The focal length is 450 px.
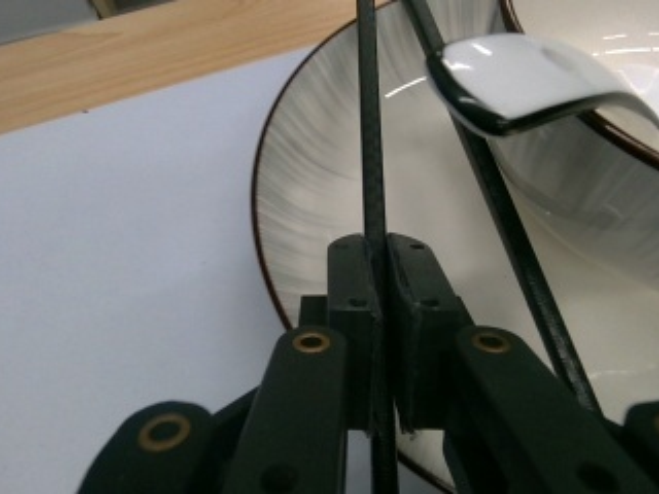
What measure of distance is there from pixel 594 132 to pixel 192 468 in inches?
3.13

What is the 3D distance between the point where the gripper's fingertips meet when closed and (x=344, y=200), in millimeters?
39

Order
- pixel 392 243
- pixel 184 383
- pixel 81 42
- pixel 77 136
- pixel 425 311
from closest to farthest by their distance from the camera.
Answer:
pixel 425 311 → pixel 392 243 → pixel 184 383 → pixel 77 136 → pixel 81 42

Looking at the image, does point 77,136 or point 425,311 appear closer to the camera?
point 425,311

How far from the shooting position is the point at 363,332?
0.077m

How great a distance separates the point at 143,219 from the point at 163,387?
0.061 m

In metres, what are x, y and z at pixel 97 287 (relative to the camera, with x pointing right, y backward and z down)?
(-0.076, -0.146, 0.013)

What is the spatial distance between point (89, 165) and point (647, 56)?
19.2cm

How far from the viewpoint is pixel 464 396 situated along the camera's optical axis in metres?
0.068

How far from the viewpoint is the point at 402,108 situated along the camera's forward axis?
0.160m

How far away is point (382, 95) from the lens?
160 millimetres

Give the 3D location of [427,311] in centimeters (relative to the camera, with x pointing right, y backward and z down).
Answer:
(1.6, -7.5, 1.1)

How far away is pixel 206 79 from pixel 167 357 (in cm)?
11.9

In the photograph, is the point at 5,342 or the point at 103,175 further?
the point at 103,175

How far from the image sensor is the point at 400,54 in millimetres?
161

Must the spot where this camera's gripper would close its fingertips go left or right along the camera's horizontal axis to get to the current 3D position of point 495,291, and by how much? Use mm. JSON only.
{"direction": "right", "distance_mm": 39}

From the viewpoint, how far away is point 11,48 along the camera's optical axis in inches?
9.44

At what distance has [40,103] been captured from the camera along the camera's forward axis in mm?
218

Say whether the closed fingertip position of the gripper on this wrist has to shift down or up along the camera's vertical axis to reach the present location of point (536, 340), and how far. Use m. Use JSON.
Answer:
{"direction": "down", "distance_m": 0.018}

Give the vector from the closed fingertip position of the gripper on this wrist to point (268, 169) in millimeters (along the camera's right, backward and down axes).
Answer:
(-27, -13, -29)

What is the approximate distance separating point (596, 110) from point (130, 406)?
0.133m

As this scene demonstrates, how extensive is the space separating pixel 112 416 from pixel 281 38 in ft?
0.640

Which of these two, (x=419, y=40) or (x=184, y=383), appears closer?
(x=184, y=383)

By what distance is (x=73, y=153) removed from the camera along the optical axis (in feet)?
0.571

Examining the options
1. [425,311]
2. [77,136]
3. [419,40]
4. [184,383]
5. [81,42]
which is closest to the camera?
[425,311]

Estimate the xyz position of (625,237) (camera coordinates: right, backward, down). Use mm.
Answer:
(57, -86, -2)

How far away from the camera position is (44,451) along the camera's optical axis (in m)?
0.122
